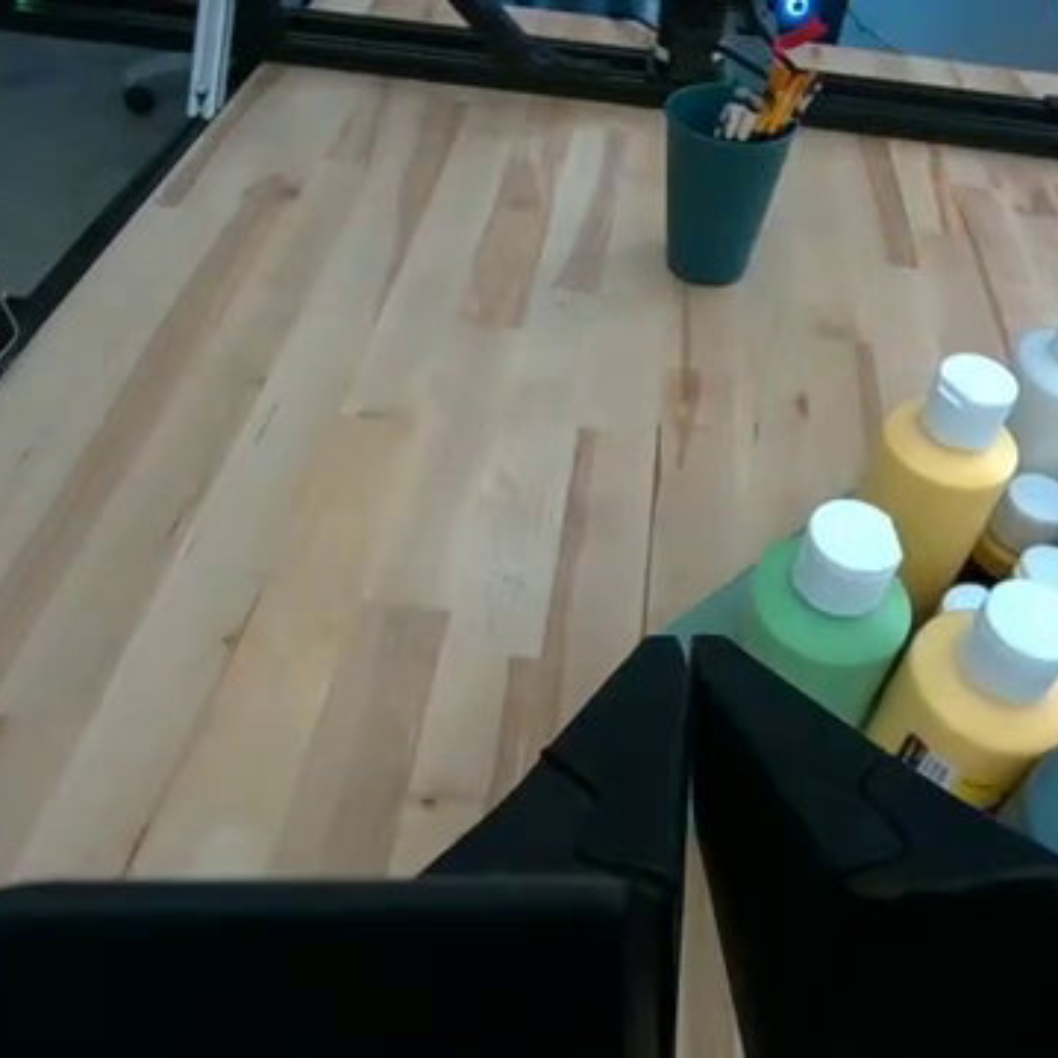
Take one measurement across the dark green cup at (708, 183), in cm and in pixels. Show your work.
Real size ≈ 6.6 cm
Opposite edges: (670, 184), (778, 182)
Size in pixels = √((778 − 670)² + (184 − 182)²) = 108 px
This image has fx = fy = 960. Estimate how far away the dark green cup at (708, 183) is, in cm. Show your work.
Depth = focal length × real size ÷ size in pixels = 960 × 6.6 ÷ 108 = 58.7 cm
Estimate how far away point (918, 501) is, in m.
0.34
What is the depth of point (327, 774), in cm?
37.9
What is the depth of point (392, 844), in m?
0.36
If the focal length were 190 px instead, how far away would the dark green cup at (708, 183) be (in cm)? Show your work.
Depth = focal length × real size ÷ size in pixels = 190 × 6.6 ÷ 108 = 11.6 cm
